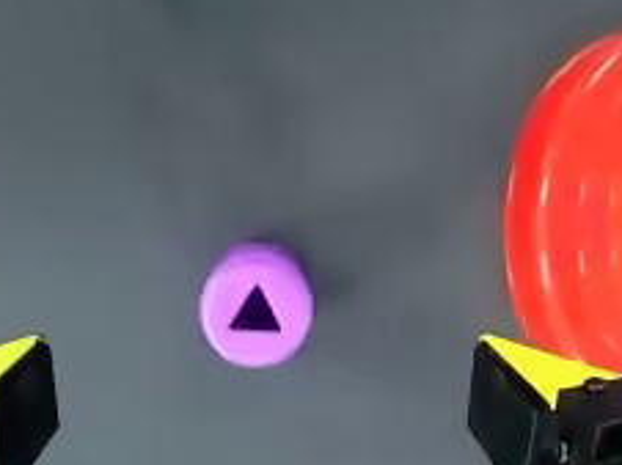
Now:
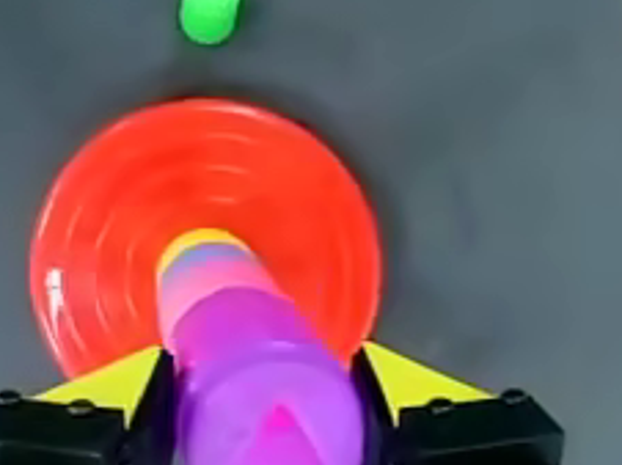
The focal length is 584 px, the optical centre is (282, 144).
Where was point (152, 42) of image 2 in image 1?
out of view
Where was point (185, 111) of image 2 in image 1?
out of view
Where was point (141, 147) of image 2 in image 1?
out of view
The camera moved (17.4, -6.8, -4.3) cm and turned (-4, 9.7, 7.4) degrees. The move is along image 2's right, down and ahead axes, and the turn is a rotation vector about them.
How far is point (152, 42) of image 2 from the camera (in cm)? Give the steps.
In image 1: out of view, so can't triangulate
Depth by eye: about 28.9 cm
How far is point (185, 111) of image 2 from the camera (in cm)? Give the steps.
In image 1: out of view, so can't triangulate
Depth by eye: about 26.8 cm
